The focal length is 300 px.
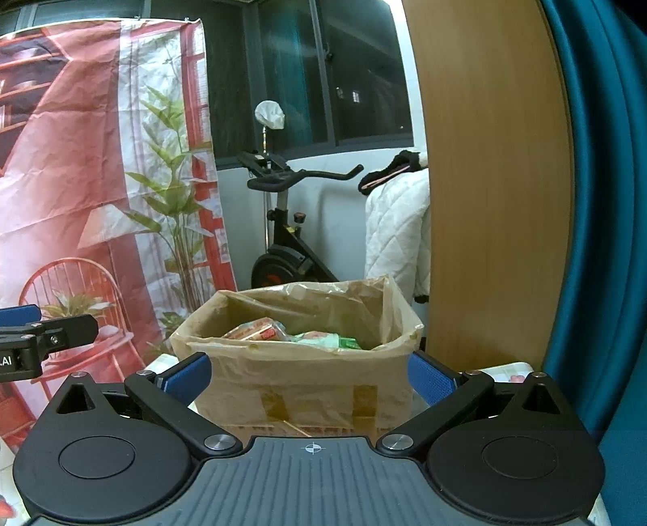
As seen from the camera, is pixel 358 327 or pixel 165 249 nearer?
pixel 358 327

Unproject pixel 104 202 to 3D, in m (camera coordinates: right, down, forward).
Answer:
(-0.708, -0.273, 0.839)

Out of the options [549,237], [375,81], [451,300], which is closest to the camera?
[549,237]

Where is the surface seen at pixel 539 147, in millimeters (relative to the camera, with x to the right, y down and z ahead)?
(427, -251, 404)

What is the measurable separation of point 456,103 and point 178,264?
1.063m

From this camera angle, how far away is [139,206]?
0.945 m

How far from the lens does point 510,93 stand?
0.396m

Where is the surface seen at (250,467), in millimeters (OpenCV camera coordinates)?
(-12, 35, 50)

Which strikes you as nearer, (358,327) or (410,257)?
(358,327)

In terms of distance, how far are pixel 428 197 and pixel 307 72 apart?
4.205ft

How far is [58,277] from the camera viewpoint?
748 millimetres

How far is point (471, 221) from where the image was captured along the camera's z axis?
0.556m

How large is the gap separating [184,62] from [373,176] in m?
0.918

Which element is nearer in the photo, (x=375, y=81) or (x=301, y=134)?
(x=375, y=81)

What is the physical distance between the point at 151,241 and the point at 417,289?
0.932m

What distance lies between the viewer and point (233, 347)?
1.077ft

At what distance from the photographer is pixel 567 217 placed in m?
0.412

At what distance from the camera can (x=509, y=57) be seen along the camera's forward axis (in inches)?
14.20

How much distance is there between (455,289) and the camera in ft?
2.075

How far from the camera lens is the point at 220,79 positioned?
1.525 m

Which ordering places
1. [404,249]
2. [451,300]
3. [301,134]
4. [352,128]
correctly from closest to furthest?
[451,300]
[404,249]
[352,128]
[301,134]

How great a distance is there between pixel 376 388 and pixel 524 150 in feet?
1.657

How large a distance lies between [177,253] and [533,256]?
114.1cm
